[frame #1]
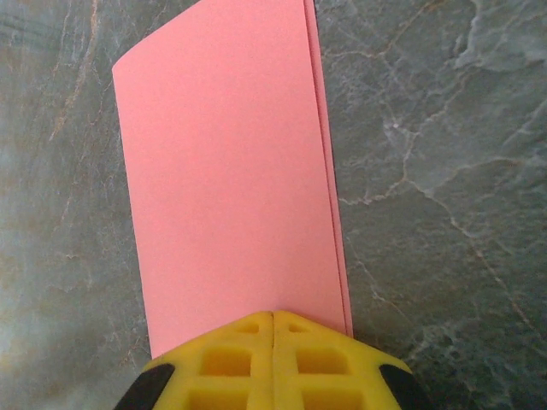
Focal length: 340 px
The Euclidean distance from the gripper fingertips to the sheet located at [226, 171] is 46 mm.
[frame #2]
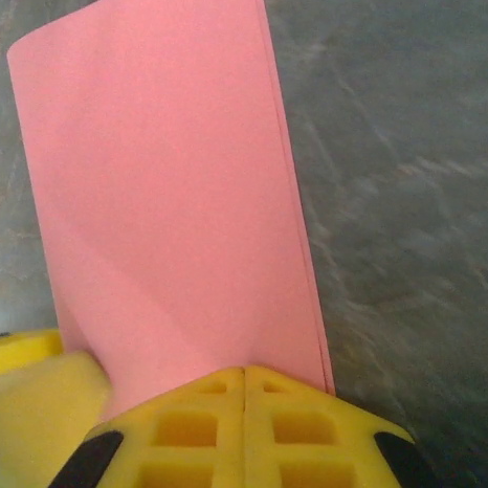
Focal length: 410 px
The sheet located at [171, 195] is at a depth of 96 mm.
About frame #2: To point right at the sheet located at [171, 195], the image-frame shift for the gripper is up.
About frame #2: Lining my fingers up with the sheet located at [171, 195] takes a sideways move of 19 mm left.
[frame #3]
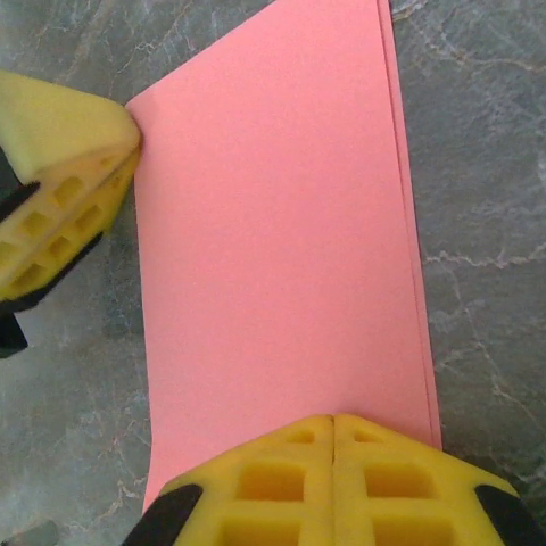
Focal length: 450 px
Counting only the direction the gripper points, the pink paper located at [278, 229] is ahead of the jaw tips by 13 mm.
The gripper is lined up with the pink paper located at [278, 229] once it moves 12 mm left and 42 mm up.
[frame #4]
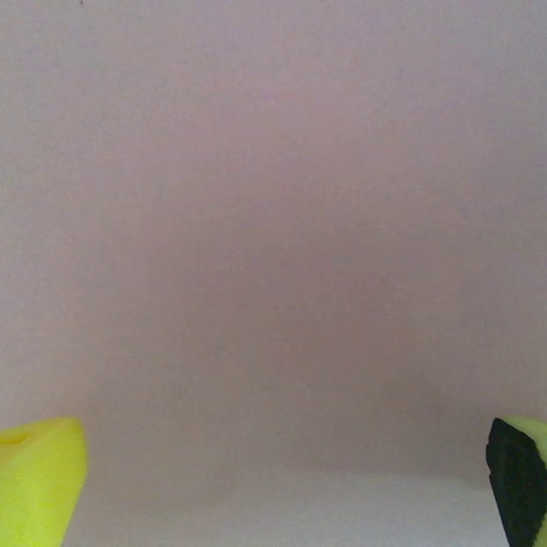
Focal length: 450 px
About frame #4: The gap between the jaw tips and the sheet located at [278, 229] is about 45 mm.
